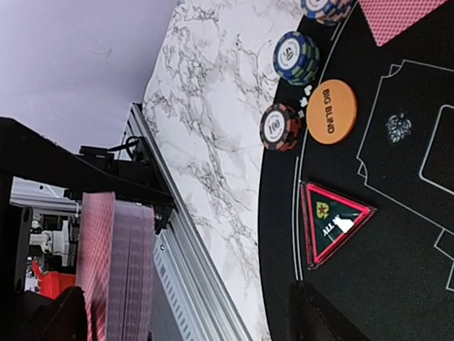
In gripper coordinates, the offset from the fingertips to the orange button is 11 centimeters right, 0 centimeters up and 15 centimeters forward.
The all-in triangle at (333, 216) lies roughly 16 centimeters from the fingertips.
